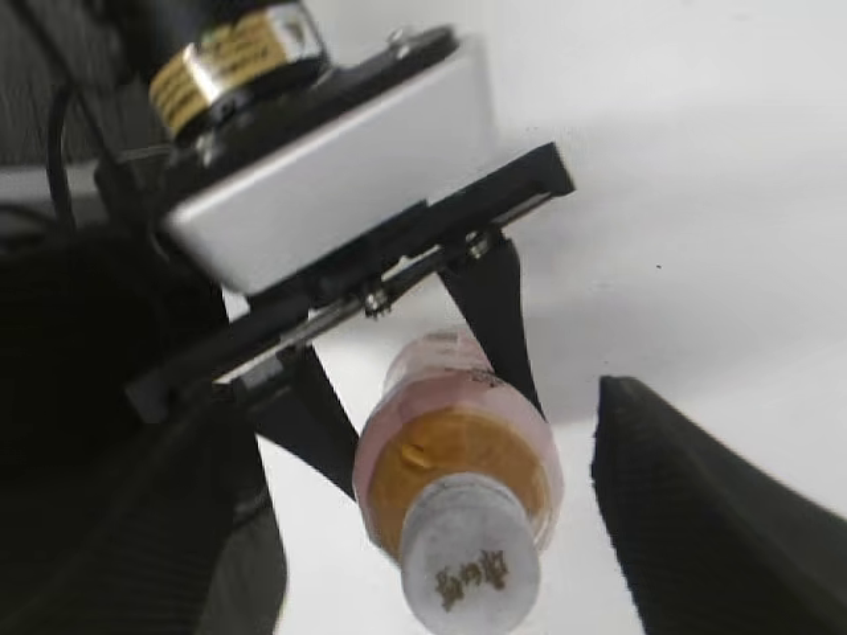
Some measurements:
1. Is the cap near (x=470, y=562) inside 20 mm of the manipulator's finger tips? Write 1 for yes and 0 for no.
0
